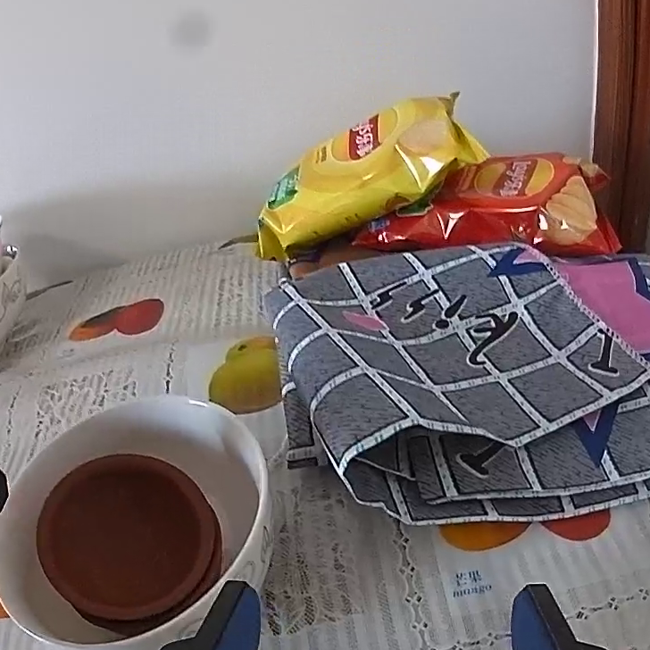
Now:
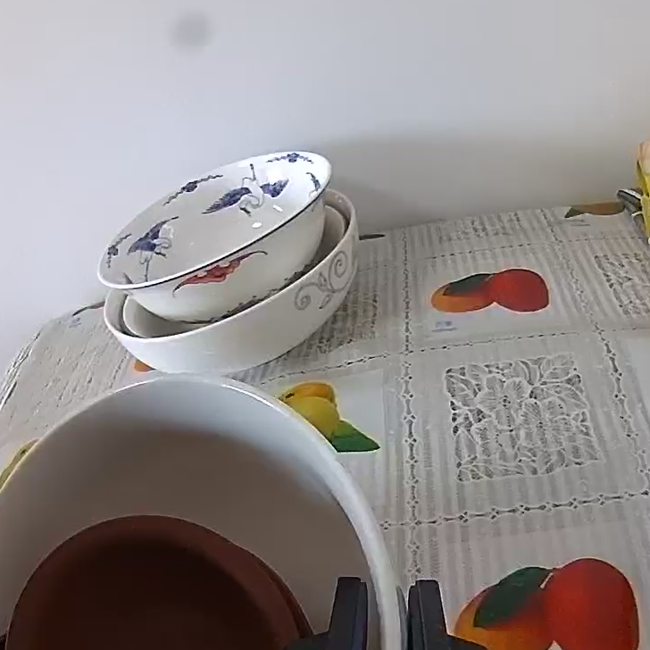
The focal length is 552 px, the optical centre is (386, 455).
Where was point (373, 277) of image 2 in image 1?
[47, 316]
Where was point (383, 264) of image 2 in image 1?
[58, 305]
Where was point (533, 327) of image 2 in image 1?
[131, 345]
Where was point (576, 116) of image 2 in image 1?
[234, 153]
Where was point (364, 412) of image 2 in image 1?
out of view
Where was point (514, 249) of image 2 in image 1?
[158, 282]
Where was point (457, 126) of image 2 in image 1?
[129, 177]
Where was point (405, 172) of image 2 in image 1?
[90, 223]
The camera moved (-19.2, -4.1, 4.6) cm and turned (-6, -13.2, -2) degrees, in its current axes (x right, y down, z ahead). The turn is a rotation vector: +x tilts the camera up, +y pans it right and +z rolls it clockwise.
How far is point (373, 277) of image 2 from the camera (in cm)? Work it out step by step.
In image 1: (47, 316)
Lens distortion: too large to triangulate
Estimated depth ≈ 41.9 cm
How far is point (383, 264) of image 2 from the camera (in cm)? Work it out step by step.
In image 1: (58, 305)
Lens distortion: too large to triangulate
Estimated depth ≈ 42.8 cm
